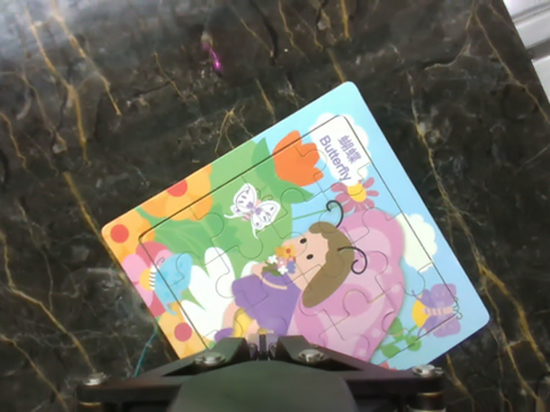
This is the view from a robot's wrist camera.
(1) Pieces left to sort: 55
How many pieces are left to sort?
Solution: There are 55 pieces left to sort.
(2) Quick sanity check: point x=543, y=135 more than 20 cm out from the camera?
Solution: yes
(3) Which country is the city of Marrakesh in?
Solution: Morocco
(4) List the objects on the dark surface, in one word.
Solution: Puzzle
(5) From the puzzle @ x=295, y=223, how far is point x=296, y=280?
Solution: 2.9 cm
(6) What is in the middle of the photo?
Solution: A children's jigsaw puzzle
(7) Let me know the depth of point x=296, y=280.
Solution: 26.5 cm
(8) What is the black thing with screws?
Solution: A robot gripper
